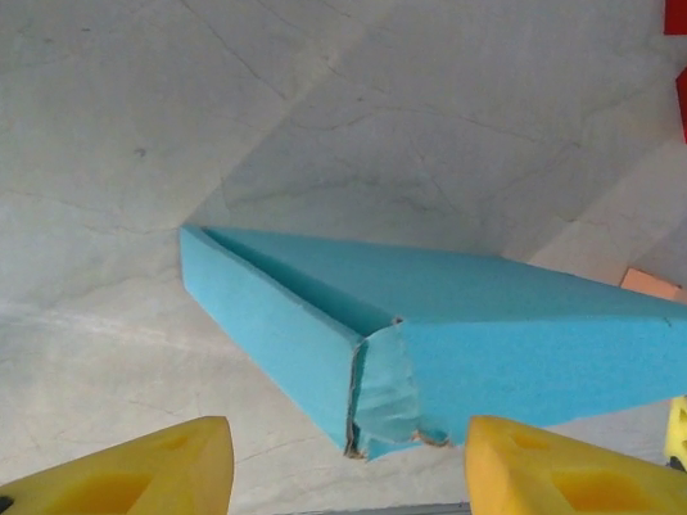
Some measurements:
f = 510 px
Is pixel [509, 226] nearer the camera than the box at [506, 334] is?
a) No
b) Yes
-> a
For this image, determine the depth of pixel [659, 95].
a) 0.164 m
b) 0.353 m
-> b
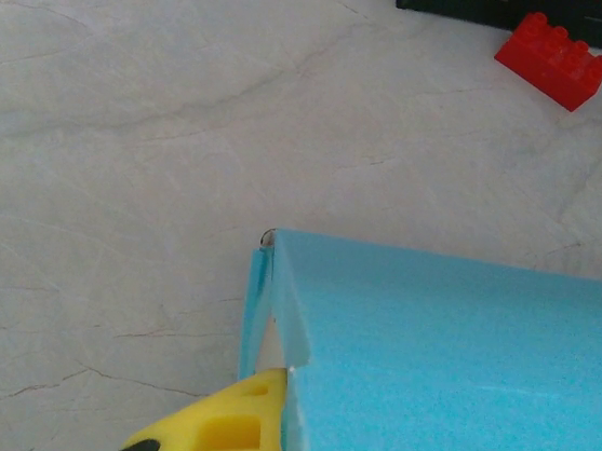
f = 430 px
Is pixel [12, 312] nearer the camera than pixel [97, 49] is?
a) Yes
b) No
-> a
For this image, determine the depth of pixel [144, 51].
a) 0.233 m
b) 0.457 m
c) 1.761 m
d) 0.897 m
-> a
